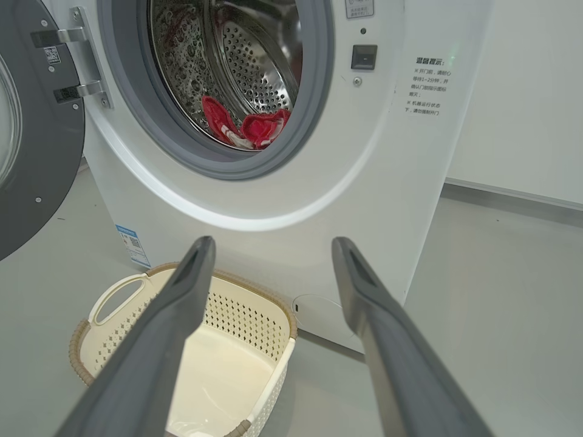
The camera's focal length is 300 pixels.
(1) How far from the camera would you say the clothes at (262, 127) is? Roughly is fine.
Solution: It's roughly 17 in from the lens.
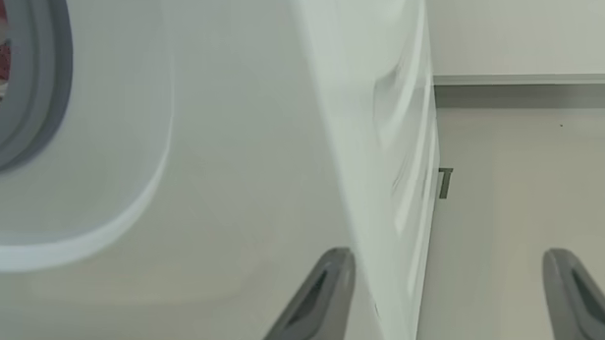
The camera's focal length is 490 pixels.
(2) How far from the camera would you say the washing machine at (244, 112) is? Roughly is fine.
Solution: It's roughly 10 in from the lens.
